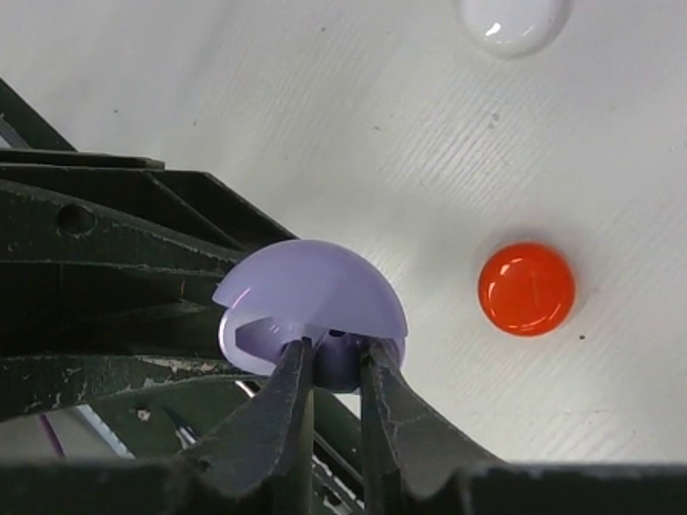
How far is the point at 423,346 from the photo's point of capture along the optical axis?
13.73 inches

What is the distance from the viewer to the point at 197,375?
166 mm

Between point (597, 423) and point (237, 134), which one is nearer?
point (597, 423)

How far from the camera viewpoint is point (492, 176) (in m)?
0.33

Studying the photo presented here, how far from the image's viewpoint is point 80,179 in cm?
17.4

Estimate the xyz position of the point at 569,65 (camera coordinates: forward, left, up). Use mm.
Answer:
(305, -114, 97)

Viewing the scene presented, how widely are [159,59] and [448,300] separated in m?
0.25

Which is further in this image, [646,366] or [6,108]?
[6,108]

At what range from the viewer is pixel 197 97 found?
0.40 m

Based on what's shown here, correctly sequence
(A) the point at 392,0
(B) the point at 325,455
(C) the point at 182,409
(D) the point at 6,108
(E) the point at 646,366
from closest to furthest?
(E) the point at 646,366
(A) the point at 392,0
(B) the point at 325,455
(C) the point at 182,409
(D) the point at 6,108

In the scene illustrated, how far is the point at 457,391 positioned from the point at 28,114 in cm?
38.7

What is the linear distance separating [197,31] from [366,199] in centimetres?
16.2

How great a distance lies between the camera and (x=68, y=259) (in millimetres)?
153

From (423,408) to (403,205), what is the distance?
257 millimetres

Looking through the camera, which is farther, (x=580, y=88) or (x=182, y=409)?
(x=182, y=409)

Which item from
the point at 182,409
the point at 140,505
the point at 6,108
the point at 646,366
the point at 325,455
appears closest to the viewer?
the point at 140,505

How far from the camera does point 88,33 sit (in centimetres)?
43.8

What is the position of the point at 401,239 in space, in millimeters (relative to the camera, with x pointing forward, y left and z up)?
(349, -34, 10)

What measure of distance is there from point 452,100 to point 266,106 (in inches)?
4.67

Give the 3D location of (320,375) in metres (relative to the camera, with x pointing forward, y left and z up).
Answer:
(0.139, 0.005, -0.028)

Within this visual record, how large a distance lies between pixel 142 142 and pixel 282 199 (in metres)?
0.12

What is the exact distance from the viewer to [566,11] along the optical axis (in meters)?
0.30

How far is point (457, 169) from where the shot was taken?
0.33m
